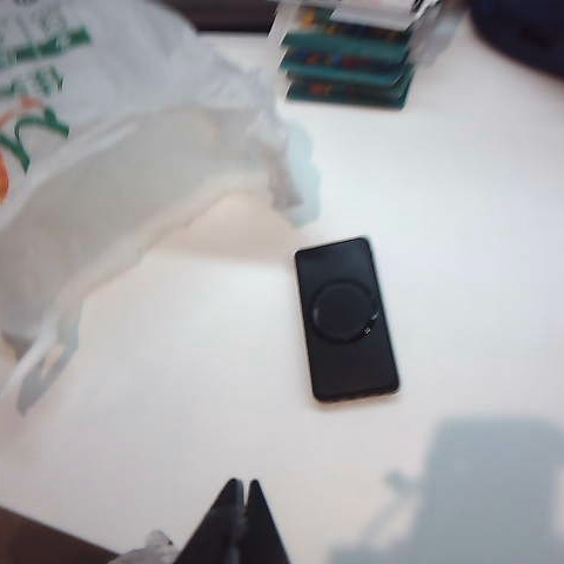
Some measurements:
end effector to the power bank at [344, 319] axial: 301 mm.
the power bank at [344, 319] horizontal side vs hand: Right.
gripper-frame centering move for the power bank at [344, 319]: Right 46 mm, down 178 mm.
